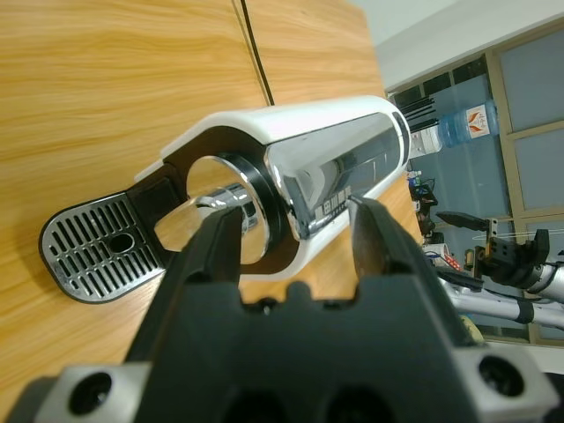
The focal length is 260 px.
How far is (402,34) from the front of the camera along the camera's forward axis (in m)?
2.01

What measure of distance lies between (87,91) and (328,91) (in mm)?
472

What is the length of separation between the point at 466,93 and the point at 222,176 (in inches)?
105.78

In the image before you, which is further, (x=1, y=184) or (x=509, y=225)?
(x=509, y=225)

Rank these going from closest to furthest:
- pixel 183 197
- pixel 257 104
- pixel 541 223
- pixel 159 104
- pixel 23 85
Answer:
pixel 183 197, pixel 23 85, pixel 159 104, pixel 257 104, pixel 541 223

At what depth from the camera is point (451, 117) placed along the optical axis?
6.056 ft

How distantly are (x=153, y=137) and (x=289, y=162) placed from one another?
23.1cm

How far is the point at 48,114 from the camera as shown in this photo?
0.22m

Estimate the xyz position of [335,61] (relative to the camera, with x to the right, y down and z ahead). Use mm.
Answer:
(113, -399, 623)

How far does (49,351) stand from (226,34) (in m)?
0.43

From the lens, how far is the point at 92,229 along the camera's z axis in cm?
21.7

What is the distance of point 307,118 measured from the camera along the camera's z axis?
0.15 m

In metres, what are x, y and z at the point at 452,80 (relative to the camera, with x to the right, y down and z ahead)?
(1.348, -1.211, 2.122)

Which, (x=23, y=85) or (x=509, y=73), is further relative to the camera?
(x=509, y=73)

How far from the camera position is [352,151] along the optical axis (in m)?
0.17

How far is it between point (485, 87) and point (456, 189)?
0.82 metres

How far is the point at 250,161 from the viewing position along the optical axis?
0.13 m

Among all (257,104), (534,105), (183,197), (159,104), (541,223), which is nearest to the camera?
(183,197)

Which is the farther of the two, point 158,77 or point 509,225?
point 509,225

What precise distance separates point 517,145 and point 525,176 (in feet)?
0.84

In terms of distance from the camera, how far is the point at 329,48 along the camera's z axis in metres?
0.60

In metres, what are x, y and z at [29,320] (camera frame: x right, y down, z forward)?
(-0.204, 0.072, 0.201)

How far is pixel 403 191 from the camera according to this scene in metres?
0.90
